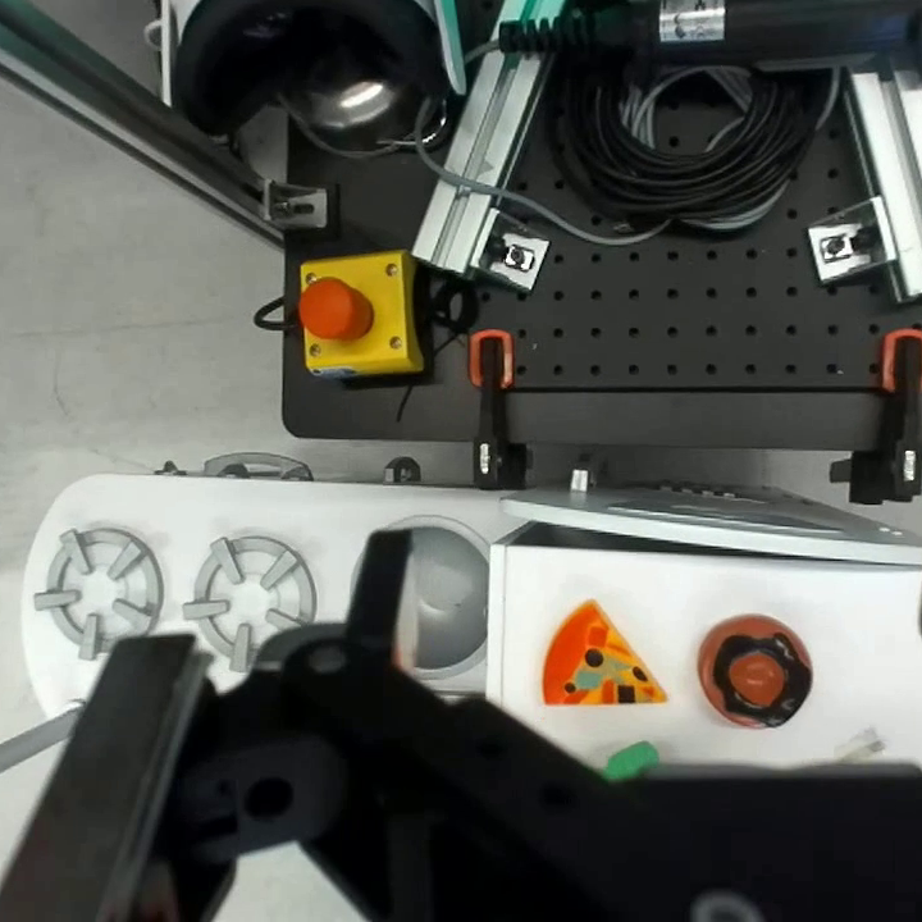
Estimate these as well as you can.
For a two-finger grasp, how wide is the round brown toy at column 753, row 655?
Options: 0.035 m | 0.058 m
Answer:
0.058 m
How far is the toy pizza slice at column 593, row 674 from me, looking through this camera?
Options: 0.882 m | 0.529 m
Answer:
0.529 m
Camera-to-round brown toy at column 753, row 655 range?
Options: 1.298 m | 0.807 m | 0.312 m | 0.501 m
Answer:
0.501 m
